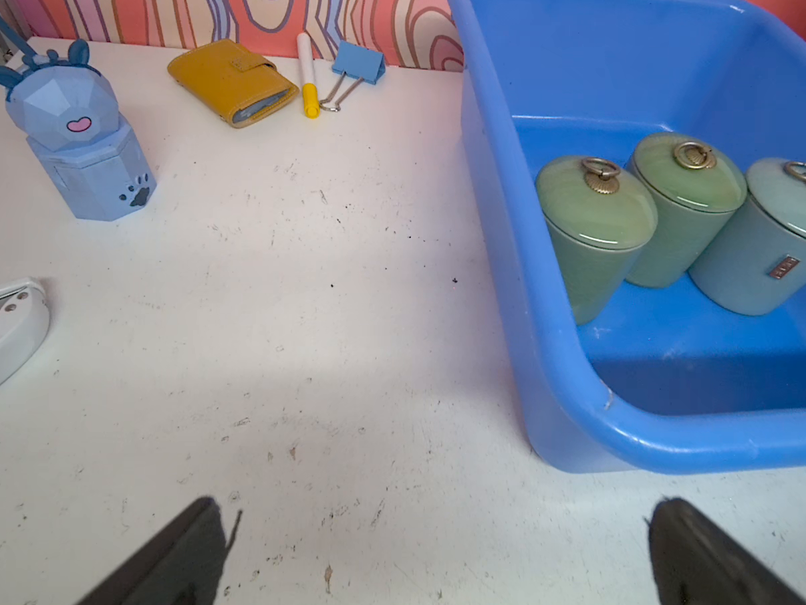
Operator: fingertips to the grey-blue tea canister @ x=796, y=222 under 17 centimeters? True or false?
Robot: False.
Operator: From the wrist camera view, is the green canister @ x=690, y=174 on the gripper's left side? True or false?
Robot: False.
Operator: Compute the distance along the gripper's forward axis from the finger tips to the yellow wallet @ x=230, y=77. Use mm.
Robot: Approximately 396 millimeters.
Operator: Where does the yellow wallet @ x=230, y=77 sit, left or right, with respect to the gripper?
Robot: Left.
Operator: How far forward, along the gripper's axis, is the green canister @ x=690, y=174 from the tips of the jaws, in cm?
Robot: Approximately 23.3 centimeters.
